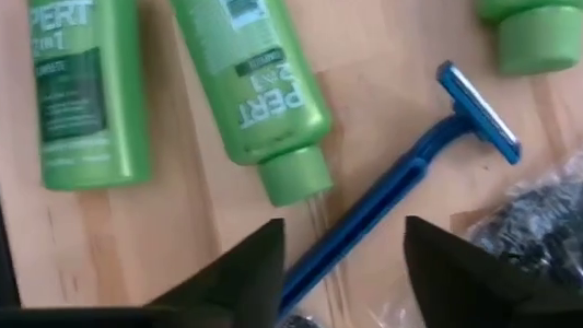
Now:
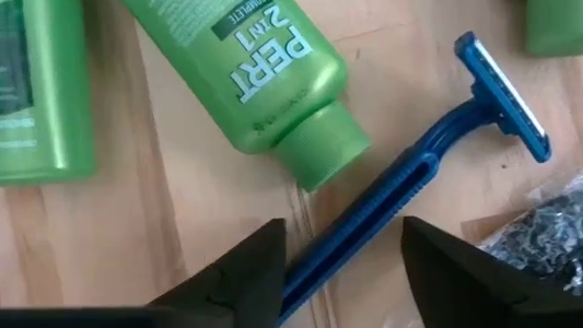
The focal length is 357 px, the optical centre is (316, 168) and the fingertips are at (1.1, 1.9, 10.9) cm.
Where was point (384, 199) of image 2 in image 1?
[383, 196]
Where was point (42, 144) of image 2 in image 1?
[113, 158]
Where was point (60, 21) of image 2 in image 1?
[123, 61]
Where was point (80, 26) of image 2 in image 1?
[139, 56]
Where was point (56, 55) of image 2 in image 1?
[121, 88]
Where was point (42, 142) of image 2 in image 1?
[113, 156]
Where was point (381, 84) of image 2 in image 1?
[379, 102]
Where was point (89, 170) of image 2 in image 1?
[146, 175]
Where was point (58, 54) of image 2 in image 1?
[122, 87]
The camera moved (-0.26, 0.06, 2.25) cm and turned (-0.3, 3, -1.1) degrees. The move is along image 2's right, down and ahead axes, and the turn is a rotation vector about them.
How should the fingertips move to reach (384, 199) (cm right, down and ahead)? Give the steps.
In image 1: (383, 196)
Lens distortion: small
Corrected for the turn = (383, 196) rotated by (0.3, -3, 1.1) degrees = (363, 195)
Shift in x = 363 - 384 = -21 px
Pixels from centre = 363 - 316 = 47 px
Depth = (focal length · move right - pixels from centre · move ahead) / shift = (357 · (-0.26) - 47 · 2.25) / (-21) = (-92.82 - 105.75) / (-21) = -198.57 / (-21) = 9.5 cm
Right of the camera = (x - centre x) · depth / focal length = (384 - 316) · 9.5 / 357 = 1.8 cm
Down from the camera = (y - centre y) · depth / focal length = (199 - 168) · 9.5 / 357 = 0.8 cm
Offset = (right, down, depth) - fingertips = (1.8, 0.8, 9.5) - (1.1, 1.9, 10.9) = (0.7, -1.1, -1.4) cm
Is that point where the fingertips would close? maybe
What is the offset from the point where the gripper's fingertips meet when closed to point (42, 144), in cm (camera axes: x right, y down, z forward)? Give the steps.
In image 1: (113, 158)
Lens distortion: small
Corrected for the turn = (113, 158) rotated by (0.3, -3, 1.1) degrees = (88, 152)
Shift in x = 88 - 42 = 46 px
Pixels from centre = 88 - 316 = -228 px
Depth = (focal length · move right - pixels from centre · move ahead) / shift = (357 · (-0.26) - (-228) · 2.25) / 46 = (-92.82 - (-513)) / 46 = 420.18 / 46 = 9.1 cm
Right of the camera = (x - centre x) · depth / focal length = (42 - 316) · 9.1 / 357 = -7.0 cm
Down from the camera = (y - centre y) · depth / focal length = (144 - 168) · 9.1 / 357 = -0.6 cm
Offset = (right, down, depth) - fingertips = (-7.0, -0.6, 9.1) - (1.1, 1.9, 10.9) = (-8.1, -2.5, -1.8) cm
Is that point where the fingertips would close? no
